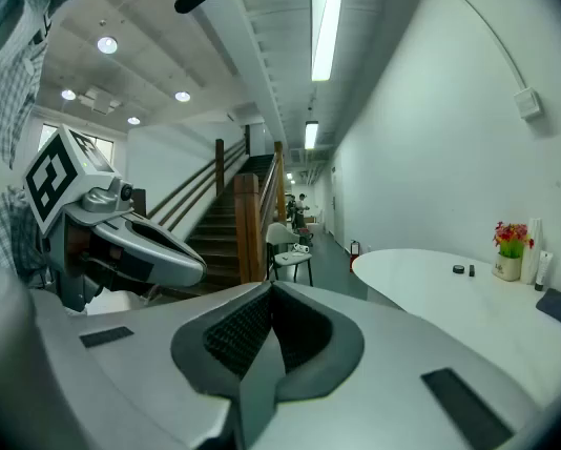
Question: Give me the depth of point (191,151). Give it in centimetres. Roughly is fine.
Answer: 234

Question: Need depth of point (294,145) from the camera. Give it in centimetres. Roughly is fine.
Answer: 354

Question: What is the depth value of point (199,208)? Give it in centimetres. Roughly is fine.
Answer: 253

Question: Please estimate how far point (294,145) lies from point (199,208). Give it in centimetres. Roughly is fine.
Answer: 263

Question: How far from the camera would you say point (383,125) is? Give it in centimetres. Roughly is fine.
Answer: 116

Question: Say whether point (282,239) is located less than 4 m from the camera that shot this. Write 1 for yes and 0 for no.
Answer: 1

